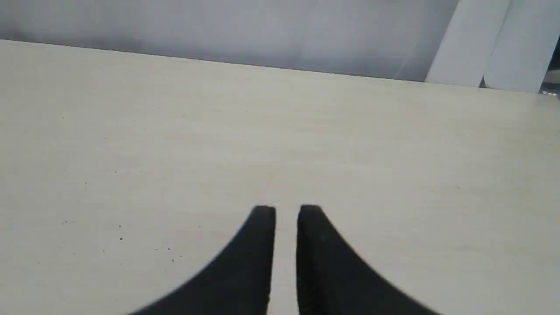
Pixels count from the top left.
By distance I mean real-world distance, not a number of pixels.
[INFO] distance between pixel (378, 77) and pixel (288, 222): 430 millimeters
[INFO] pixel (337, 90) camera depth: 637 millimeters
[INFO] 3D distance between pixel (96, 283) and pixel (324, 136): 313 millimeters
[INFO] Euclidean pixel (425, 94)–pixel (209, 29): 378 millimeters
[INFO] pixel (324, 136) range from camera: 510 millimeters
